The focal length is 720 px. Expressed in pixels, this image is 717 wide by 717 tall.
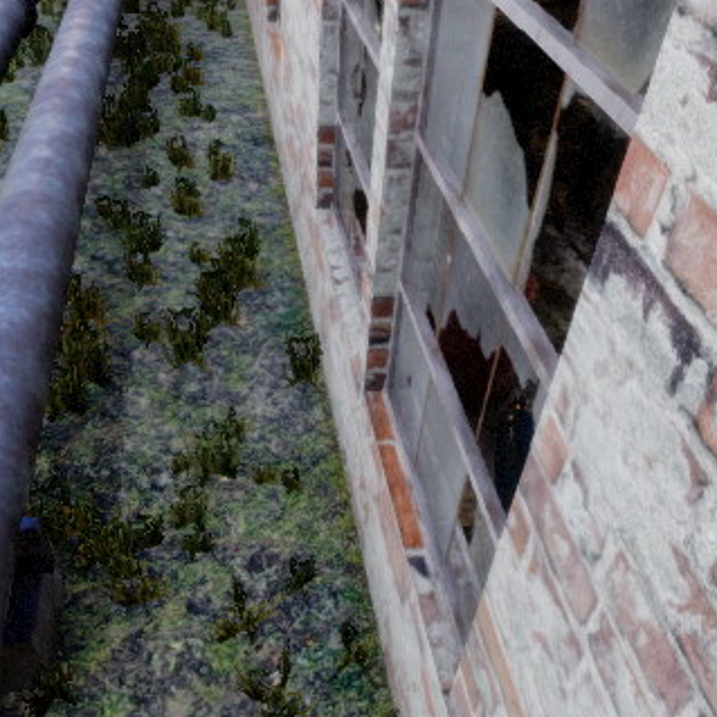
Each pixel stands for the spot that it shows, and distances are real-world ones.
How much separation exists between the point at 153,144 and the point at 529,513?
7.69m

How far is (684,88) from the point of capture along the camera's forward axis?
1.09 meters

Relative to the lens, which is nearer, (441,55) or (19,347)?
(441,55)

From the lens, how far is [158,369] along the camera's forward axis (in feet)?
18.8

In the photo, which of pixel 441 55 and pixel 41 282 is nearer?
pixel 441 55

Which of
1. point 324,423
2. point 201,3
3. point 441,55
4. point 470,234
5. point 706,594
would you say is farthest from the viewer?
point 201,3

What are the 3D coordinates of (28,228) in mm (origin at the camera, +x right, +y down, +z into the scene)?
(-2180, -876, 4809)

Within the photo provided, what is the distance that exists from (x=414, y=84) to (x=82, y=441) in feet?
11.7

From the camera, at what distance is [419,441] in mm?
3881

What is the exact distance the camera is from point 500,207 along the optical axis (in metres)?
7.50

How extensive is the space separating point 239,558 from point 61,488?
3.82 feet

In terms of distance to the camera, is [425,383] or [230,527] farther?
[425,383]

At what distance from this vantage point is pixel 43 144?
562cm

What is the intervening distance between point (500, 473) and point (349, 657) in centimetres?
150

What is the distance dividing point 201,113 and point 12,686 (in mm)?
6858

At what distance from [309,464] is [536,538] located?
3.39 meters

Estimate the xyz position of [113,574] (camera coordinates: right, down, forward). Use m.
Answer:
(-1.42, 1.24, 4.32)

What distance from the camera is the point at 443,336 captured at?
522 cm

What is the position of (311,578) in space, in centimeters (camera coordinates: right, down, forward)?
(-28, 132, 446)

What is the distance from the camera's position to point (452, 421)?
288cm

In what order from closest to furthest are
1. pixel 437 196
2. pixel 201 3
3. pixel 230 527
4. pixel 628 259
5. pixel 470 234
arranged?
1. pixel 628 259
2. pixel 470 234
3. pixel 437 196
4. pixel 230 527
5. pixel 201 3

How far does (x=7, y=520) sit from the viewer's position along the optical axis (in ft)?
11.2

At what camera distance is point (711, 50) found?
1023 mm
